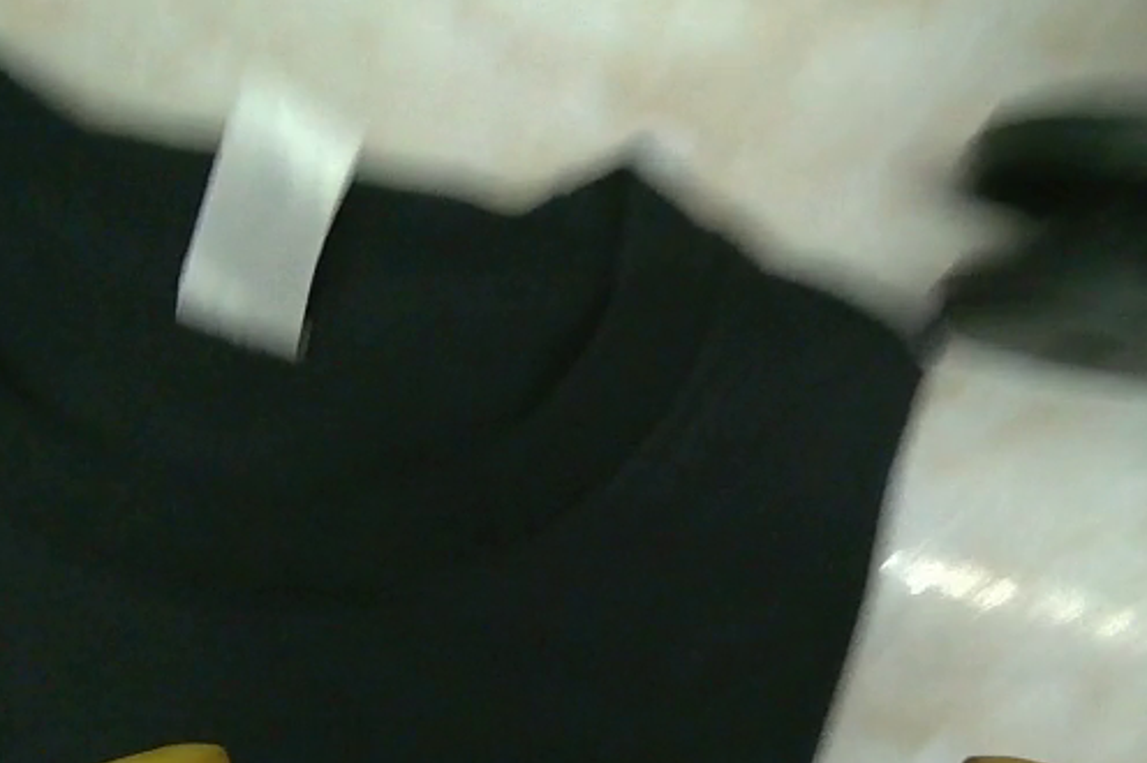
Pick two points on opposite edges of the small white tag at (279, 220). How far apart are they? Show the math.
Real span ≈ 2.6 cm
Opposite edges: (204, 199), (327, 234)
Span in pixels = √((327 − 204)² + (234 − 199)²) = 128 px
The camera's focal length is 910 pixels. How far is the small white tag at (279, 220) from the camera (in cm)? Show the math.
Distance = focal length × real span / span in pixels = 910 × 2.6 / 128 = 18.5 cm
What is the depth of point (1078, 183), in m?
0.165
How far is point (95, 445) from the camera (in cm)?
18.5
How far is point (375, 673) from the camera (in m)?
0.188
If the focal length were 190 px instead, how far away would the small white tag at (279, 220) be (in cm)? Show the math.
Distance = focal length × real span / span in pixels = 190 × 2.6 / 128 = 3.9 cm
